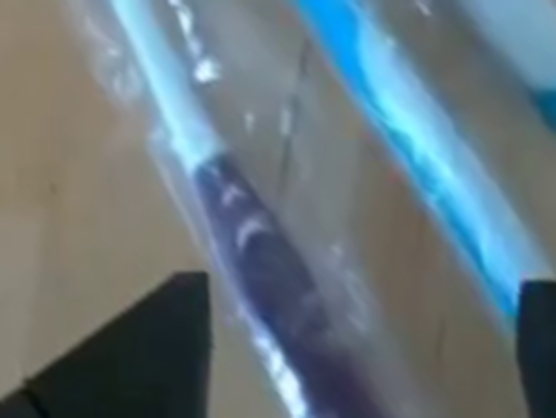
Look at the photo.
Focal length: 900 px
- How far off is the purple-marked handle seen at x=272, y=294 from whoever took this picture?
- Approx. 0.132 m
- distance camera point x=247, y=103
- Approx. 0.136 m
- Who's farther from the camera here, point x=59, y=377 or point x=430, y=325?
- Point x=430, y=325
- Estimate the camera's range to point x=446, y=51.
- Approx. 0.139 m
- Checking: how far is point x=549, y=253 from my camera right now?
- Approx. 0.142 m
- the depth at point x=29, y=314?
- Approx. 0.138 m
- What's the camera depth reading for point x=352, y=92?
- Approx. 0.132 m
